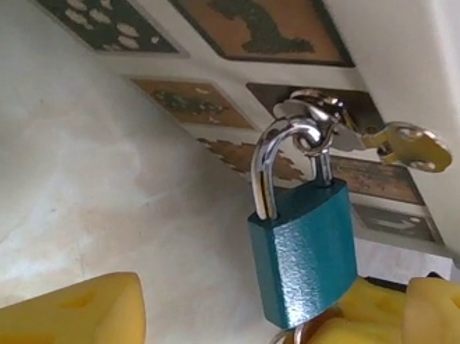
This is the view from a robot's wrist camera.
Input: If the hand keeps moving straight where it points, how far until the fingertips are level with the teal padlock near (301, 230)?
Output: 0.021 metres or so.
